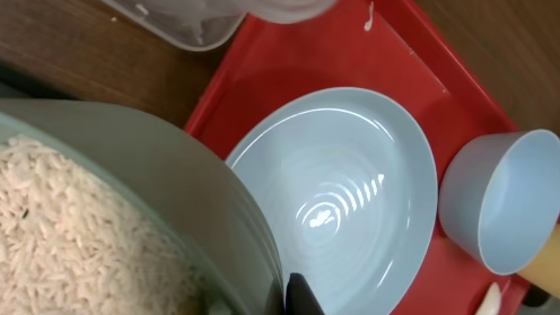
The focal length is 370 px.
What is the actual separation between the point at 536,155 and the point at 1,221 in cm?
36.7

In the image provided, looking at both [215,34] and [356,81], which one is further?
[356,81]

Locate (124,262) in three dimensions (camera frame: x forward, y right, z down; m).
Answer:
(0.114, -0.048, 0.033)

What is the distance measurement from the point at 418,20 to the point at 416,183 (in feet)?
0.37

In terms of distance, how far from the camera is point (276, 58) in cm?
21.2

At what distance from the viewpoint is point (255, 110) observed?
0.700ft

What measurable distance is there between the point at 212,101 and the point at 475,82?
209mm

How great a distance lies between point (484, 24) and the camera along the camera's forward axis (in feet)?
0.97

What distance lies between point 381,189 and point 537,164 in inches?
6.27

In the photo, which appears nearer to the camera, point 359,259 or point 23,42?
point 23,42

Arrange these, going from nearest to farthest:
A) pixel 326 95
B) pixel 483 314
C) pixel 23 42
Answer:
pixel 23 42
pixel 326 95
pixel 483 314

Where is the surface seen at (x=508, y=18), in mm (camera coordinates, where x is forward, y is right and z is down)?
(310, 195, -118)

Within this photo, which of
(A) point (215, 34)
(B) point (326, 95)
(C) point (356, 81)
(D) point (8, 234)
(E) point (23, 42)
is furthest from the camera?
(C) point (356, 81)

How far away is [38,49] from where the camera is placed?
16.0cm

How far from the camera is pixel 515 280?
1.289 ft

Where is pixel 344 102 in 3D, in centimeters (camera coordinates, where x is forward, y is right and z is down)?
(22.7, 4.0, -3.4)

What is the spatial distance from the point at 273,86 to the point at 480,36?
194 mm

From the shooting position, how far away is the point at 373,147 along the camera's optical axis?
9.99 inches

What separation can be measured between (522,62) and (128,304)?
1.213ft

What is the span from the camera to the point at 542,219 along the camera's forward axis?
0.32 m

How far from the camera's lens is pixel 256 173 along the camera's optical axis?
8.55 inches

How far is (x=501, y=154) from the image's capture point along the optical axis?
0.26 metres

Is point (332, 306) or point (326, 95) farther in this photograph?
point (332, 306)
